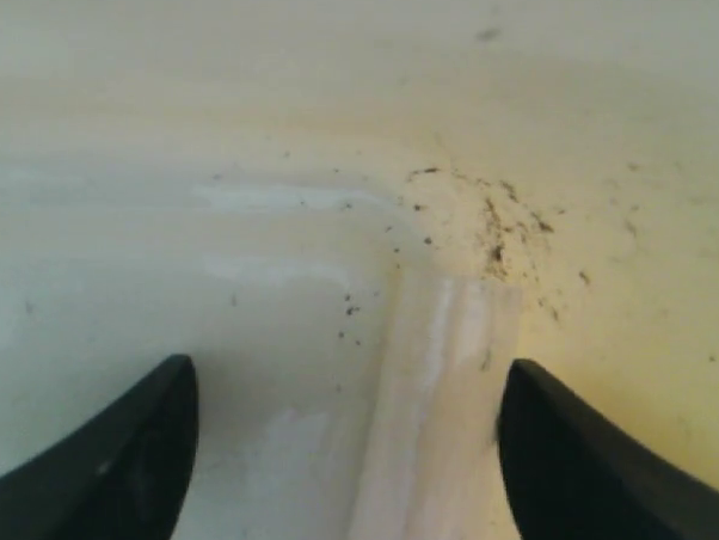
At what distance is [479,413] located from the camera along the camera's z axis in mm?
140

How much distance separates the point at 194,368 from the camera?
0.11m

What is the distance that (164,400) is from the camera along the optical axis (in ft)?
0.32

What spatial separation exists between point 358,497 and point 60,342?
7.5 cm

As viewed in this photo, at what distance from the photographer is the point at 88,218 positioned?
11.0 centimetres

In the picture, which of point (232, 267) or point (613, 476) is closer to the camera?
point (613, 476)

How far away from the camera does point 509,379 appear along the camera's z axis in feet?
0.37

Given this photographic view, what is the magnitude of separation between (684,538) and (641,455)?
22 millimetres

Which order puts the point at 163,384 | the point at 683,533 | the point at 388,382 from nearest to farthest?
the point at 683,533 < the point at 163,384 < the point at 388,382

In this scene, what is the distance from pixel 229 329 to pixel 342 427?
39mm

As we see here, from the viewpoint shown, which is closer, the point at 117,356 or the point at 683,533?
the point at 683,533

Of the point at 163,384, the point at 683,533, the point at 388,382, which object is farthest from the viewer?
the point at 388,382

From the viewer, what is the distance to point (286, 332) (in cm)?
12.8

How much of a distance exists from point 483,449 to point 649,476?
0.208ft

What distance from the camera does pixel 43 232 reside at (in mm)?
108

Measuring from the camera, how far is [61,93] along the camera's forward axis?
0.11m

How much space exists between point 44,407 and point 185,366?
0.03m

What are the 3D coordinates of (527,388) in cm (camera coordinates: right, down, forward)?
(2.9, 2.1, 10.5)

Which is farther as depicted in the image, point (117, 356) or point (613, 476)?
point (117, 356)

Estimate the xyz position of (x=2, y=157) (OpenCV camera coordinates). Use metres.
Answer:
(-0.063, -0.020, 0.104)

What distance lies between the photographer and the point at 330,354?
135 mm

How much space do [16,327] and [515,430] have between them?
9.1cm

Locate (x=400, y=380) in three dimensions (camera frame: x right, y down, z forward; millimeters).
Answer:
(9, 25, 136)
